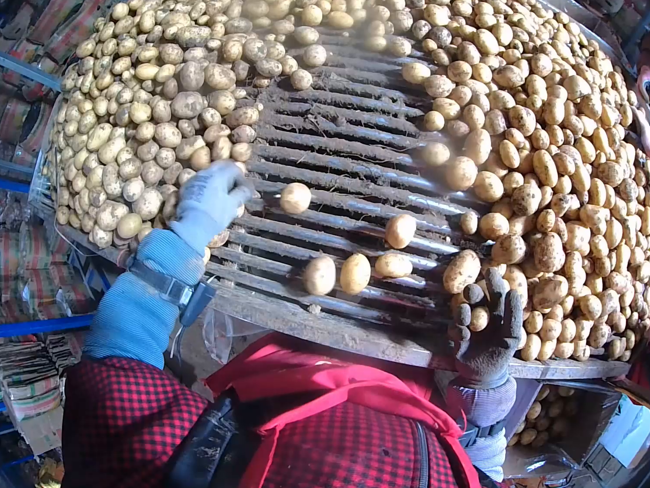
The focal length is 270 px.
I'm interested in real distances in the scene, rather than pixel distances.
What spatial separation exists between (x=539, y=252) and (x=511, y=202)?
0.295ft

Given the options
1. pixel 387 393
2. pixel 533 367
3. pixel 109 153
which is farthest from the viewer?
pixel 109 153

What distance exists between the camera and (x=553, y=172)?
28.9 centimetres

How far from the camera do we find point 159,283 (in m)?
0.272

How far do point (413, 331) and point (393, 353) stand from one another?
5.7 cm

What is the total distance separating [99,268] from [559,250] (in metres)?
2.459

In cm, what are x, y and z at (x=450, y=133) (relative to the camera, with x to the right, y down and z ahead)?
(20.9, -18.3, 38.3)

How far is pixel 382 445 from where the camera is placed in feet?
0.564

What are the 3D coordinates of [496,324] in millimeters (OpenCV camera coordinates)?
(229, 106, 291)

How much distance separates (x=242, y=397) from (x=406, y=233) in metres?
0.286

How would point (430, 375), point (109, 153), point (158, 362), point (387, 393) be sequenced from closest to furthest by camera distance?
point (387, 393) → point (158, 362) → point (109, 153) → point (430, 375)

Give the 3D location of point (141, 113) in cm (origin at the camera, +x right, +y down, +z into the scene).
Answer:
(-31.6, -22.6, 34.0)

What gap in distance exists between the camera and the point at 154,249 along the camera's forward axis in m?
0.277

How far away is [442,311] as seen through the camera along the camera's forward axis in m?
0.377

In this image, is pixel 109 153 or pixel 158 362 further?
pixel 109 153

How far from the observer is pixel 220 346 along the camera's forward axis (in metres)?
0.812

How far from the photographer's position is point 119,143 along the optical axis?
0.358 meters

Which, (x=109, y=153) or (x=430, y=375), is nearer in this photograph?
(x=109, y=153)

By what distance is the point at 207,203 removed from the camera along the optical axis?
1.060ft

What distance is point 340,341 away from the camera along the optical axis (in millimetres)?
344

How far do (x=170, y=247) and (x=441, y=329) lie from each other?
39.5cm

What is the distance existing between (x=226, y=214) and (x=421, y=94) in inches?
15.77
